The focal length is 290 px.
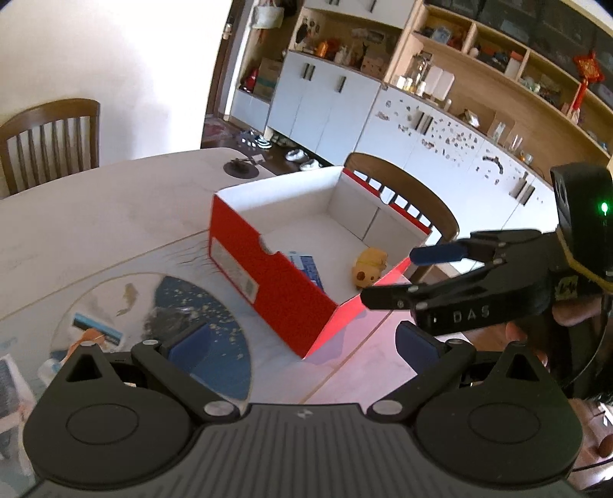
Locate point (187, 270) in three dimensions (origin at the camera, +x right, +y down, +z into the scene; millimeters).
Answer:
(-164, 21, 381)

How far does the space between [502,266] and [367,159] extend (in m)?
0.834

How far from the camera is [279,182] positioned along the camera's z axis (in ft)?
1.397

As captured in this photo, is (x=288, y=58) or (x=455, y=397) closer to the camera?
(x=455, y=397)

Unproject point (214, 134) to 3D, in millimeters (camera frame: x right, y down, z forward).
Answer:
(-898, -1215, 2608)

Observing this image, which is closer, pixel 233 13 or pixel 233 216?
pixel 233 216

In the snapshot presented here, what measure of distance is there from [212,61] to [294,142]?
1612 millimetres

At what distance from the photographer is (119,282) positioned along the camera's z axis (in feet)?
1.075

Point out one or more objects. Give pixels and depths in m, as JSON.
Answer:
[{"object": "yellow plush toy", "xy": [369, 262], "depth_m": 0.440}]

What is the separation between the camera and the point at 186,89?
3.578 feet

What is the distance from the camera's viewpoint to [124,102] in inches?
35.80

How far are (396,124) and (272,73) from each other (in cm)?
136.6

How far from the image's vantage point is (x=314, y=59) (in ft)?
6.647

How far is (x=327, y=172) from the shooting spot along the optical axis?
50.4 centimetres

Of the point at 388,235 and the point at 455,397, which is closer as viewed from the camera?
the point at 455,397

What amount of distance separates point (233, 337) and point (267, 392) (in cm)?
8.0

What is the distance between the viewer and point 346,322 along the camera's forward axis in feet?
1.229

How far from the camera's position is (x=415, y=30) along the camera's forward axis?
1.497 metres
